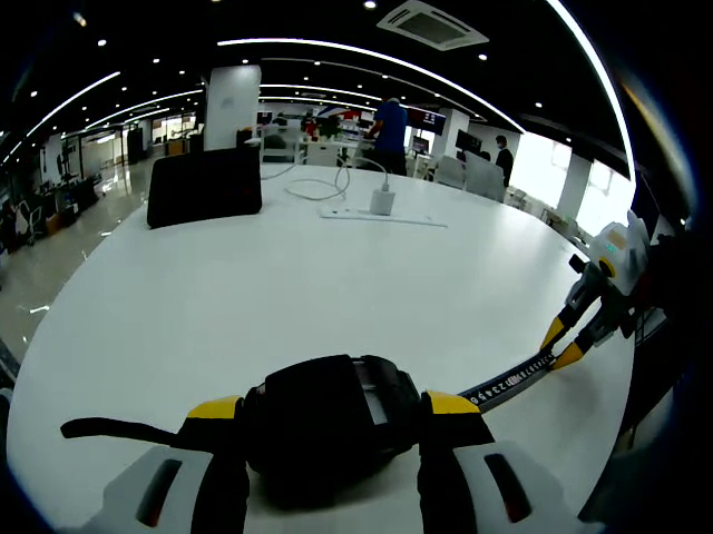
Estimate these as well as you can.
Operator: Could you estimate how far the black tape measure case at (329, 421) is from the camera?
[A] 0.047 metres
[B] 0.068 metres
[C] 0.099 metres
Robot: B
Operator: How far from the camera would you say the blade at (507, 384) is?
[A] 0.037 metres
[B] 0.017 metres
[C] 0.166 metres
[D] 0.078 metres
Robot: C
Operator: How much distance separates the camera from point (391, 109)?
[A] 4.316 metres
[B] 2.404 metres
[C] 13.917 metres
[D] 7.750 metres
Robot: B
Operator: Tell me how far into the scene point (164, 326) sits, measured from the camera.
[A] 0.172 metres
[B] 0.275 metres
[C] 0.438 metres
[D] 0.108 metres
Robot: A
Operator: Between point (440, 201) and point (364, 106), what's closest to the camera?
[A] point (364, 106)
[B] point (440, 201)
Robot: B
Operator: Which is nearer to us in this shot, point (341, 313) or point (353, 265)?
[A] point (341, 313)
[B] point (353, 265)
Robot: A
